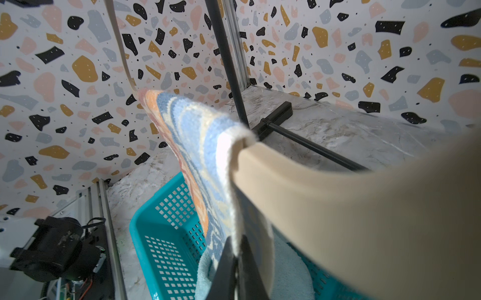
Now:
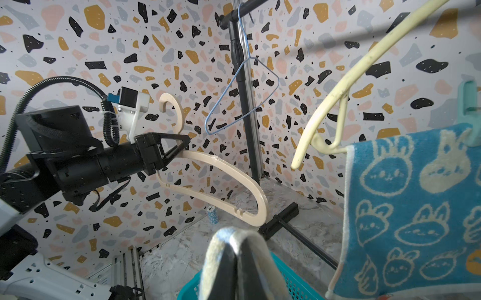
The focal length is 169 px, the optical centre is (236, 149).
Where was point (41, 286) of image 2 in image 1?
out of view
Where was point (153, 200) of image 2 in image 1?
[104, 123]
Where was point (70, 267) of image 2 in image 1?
[20, 209]
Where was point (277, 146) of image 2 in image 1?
[263, 32]
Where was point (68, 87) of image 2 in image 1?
out of view
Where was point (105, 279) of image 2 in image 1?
[68, 215]
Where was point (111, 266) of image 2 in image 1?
[76, 201]
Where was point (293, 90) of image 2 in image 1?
out of view
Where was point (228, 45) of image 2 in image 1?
out of view
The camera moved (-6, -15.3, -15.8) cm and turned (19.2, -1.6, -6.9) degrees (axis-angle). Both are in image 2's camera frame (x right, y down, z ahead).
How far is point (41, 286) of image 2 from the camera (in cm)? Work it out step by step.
Same point in image 1: out of view, so can't triangulate
Depth ≈ 33.8 cm
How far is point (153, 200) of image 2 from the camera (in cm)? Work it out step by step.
Same point in image 1: (104, 123)
Lens distortion: small
Corrected for the turn = (104, 123) rotated by (-19.2, 1.6, 6.9) degrees = (113, 165)
Disparity in x = 113 - 153 = -40 px
Pixels from centre = 113 - 236 = -123 px
Depth = (focal length · move right - pixels from centre · move ahead) / disparity = (169 · (-6) - (-123) · (-15.8)) / (-40) = (-1014 - 1943.4) / (-40) = -2957.4 / (-40) = 73.9 cm
